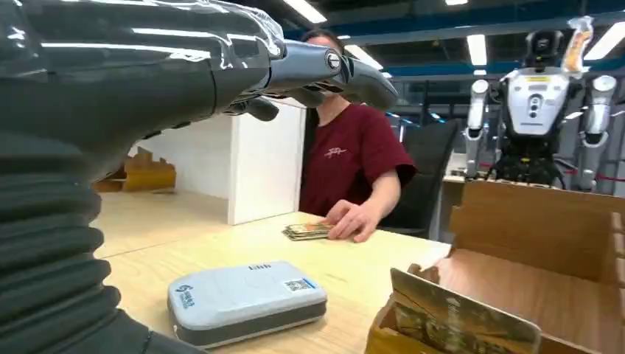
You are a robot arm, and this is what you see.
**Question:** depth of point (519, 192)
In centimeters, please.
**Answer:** 24.4 centimeters.

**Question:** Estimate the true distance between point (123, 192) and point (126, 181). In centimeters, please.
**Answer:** 4.0 centimeters.

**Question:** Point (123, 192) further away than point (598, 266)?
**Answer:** Yes.

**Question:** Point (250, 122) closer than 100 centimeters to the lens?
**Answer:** Yes.

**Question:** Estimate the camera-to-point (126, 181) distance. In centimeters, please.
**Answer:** 84.4 centimeters.

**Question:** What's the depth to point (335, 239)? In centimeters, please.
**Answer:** 51.7 centimeters.

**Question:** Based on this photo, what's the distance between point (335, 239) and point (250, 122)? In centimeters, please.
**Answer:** 27.0 centimeters.

